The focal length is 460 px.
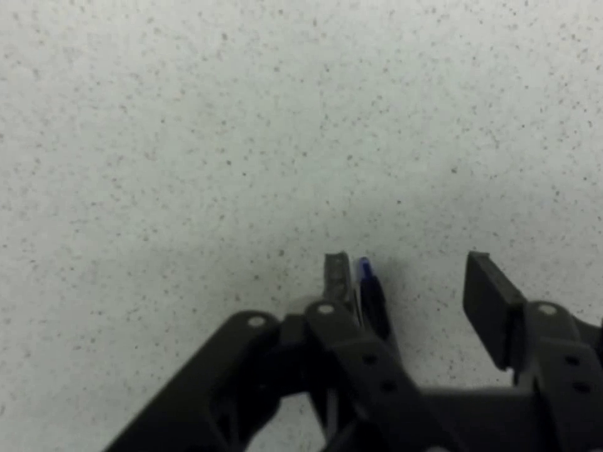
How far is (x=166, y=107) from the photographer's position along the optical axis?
0.201 meters

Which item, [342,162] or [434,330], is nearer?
[342,162]

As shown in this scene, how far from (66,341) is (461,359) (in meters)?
0.194

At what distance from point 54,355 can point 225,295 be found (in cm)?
8.6

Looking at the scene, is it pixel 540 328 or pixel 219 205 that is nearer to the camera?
pixel 540 328

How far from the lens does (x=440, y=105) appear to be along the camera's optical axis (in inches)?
8.01

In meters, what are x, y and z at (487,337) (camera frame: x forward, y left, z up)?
(0.148, -0.061, -0.037)

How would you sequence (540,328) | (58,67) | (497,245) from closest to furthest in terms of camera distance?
(540,328), (58,67), (497,245)

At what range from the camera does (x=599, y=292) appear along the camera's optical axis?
227 millimetres

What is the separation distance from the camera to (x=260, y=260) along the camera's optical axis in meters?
0.218

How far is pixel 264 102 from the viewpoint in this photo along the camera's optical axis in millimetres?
201

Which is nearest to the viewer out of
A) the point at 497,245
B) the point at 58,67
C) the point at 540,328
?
the point at 540,328

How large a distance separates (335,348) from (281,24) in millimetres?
146

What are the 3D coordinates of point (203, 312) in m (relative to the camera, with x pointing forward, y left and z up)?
(0.223, 0.047, -0.041)

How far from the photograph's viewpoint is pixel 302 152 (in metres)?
0.207

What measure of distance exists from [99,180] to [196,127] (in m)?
0.049

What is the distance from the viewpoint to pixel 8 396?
0.229m

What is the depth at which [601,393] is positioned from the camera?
0.084 metres

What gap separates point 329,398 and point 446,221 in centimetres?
13.3

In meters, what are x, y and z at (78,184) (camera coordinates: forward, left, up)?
(0.208, 0.098, 0.018)

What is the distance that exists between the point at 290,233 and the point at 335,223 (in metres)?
0.021

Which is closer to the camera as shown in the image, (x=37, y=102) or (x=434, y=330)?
(x=37, y=102)

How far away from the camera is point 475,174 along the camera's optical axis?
21.1cm
